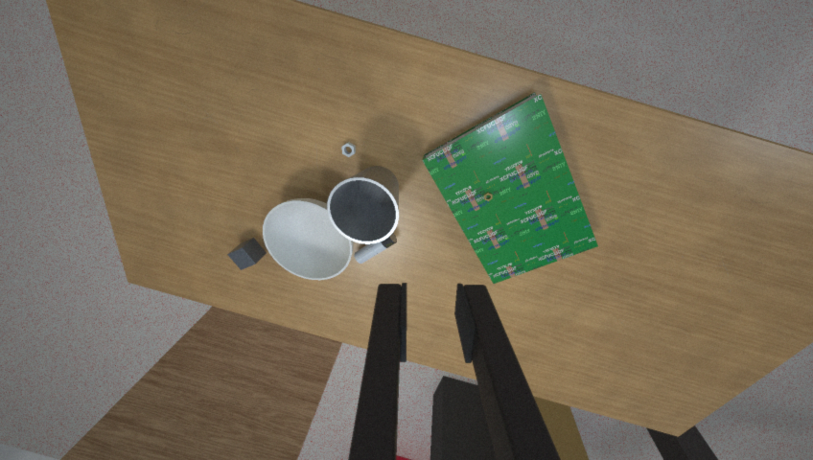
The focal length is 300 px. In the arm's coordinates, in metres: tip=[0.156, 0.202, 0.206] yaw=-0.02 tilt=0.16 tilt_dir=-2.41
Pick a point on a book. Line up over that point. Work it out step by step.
Book: pixel (520, 188)
Going straight down, the gripper lands at: (443, 141)
Gap right in the picture: about 0.099 m
Gap up in the picture: about -0.049 m
Picture right, in the arm's axes = (cos(yaw), sin(yaw)) = (cos(-0.02), sin(-0.02)) = (1.000, -0.020)
Picture up, in the arm's axes = (-sin(yaw), cos(yaw)) = (0.020, 1.000)
Move = gap right * picture right + gap up * picture up = 0.099 * (1.000, -0.020) + (-0.049) * (0.020, 1.000) = (0.098, -0.051) m
New position = tip + move = (0.156, 0.202) + (0.098, -0.051) = (0.254, 0.151) m
Length of the move = sqrt(0.098^2 + (-0.051)^2) = 0.110 m
Lined up to begin with (within 0.02 m)? 0.110 >= 0.02, so no
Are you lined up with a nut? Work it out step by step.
Nut: pixel (346, 152)
Going straight down, the gripper lands at: (443, 141)
Gap right in the picture: about -0.127 m
Gap up in the picture: about -0.018 m
Picture right, in the arm's axes = (cos(yaw), sin(yaw)) = (cos(-0.02), sin(-0.02)) = (1.000, -0.020)
Picture up, in the arm's axes = (-sin(yaw), cos(yaw)) = (0.020, 1.000)
Move = gap right * picture right + gap up * picture up = -0.127 * (1.000, -0.020) + (-0.018) * (0.020, 1.000) = (-0.127, -0.015) m
New position = tip + move = (0.156, 0.202) + (-0.127, -0.015) = (0.029, 0.187) m
Length of the move = sqrt((-0.127)^2 + (-0.015)^2) = 0.128 m
Lined up (within 0.02 m)? 0.128 >= 0.02, so no
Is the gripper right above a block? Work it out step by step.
Block: pixel (246, 254)
Going straight down, the gripper lands at: (443, 141)
Gap right in the picture: about -0.295 m
Gap up in the picture: about -0.176 m
Picture right, in the arm's axes = (cos(yaw), sin(yaw)) = (cos(-0.02), sin(-0.02)) = (1.000, -0.020)
Picture up, in the arm's axes = (-sin(yaw), cos(yaw)) = (0.020, 1.000)
Move = gap right * picture right + gap up * picture up = -0.295 * (1.000, -0.020) + (-0.176) * (0.020, 1.000) = (-0.299, -0.170) m
New position = tip + move = (0.156, 0.202) + (-0.299, -0.170) = (-0.143, 0.032) m
Length of the move = sqrt((-0.299)^2 + (-0.170)^2) = 0.344 m
Lined up (within 0.02 m)? 0.344 >= 0.02, so no
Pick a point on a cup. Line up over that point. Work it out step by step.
Cup: pixel (365, 205)
Going straight down, the gripper lands at: (443, 141)
Gap right in the picture: about -0.102 m
Gap up in the picture: about -0.089 m
Picture right, in the arm's axes = (cos(yaw), sin(yaw)) = (cos(-0.02), sin(-0.02)) = (1.000, -0.020)
Picture up, in the arm's axes = (-sin(yaw), cos(yaw)) = (0.020, 1.000)
Move = gap right * picture right + gap up * picture up = -0.102 * (1.000, -0.020) + (-0.089) * (0.020, 1.000) = (-0.104, -0.087) m
New position = tip + move = (0.156, 0.202) + (-0.104, -0.087) = (0.052, 0.115) m
Length of the move = sqrt((-0.104)^2 + (-0.087)^2) = 0.136 m
Lined up to begin with (within 0.02 m)? 0.136 >= 0.02, so no
